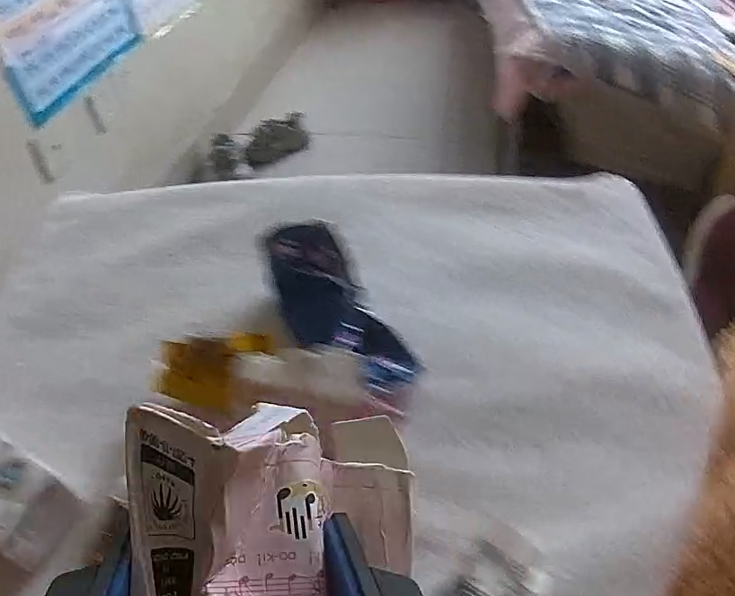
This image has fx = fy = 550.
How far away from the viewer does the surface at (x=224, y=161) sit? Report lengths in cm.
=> 124.7 cm
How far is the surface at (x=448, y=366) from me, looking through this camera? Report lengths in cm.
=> 31.5 cm
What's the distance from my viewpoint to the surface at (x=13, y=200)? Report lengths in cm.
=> 72.6 cm
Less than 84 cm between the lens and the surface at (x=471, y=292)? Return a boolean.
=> true
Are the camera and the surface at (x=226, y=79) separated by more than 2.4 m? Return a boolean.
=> false
